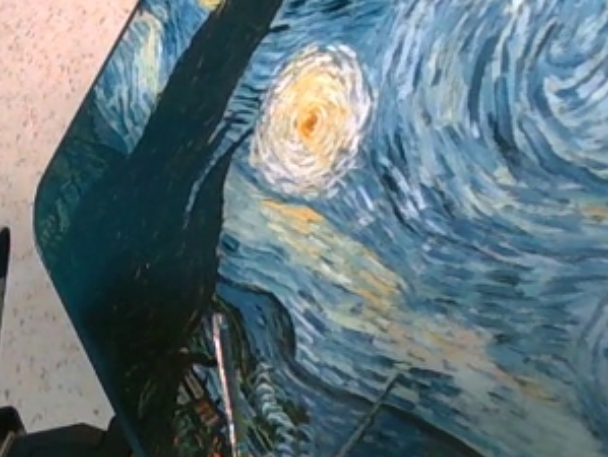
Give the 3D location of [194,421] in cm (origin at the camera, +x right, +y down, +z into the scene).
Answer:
(-1.7, 3.0, 12.1)

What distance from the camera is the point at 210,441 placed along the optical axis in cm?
11.8

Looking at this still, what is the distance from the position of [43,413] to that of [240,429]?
19.7 centimetres

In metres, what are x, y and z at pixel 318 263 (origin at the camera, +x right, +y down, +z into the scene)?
(0.002, 0.005, 0.110)

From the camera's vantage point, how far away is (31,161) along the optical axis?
0.34 metres

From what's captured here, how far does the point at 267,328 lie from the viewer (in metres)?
0.11

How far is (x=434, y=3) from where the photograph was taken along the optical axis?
106 mm

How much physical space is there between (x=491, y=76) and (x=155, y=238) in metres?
0.07

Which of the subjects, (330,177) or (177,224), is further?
(177,224)

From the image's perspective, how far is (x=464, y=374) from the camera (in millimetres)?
92

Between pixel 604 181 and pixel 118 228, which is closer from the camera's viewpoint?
pixel 604 181

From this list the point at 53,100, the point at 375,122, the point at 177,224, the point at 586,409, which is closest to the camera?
the point at 586,409

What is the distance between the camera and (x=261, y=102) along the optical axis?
0.409 ft

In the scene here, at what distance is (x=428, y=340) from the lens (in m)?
0.10

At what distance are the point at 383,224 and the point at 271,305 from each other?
0.071ft

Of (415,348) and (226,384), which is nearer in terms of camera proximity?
(415,348)

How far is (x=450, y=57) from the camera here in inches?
4.02

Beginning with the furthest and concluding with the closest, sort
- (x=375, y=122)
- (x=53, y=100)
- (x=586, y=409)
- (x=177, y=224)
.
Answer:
(x=53, y=100) > (x=177, y=224) > (x=375, y=122) > (x=586, y=409)

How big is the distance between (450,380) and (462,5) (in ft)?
0.15

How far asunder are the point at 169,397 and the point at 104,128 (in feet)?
0.19

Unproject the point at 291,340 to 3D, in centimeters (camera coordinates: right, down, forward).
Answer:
(-0.2, 1.5, 11.0)

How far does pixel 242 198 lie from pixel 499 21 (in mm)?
46

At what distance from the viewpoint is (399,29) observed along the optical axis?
0.356 feet
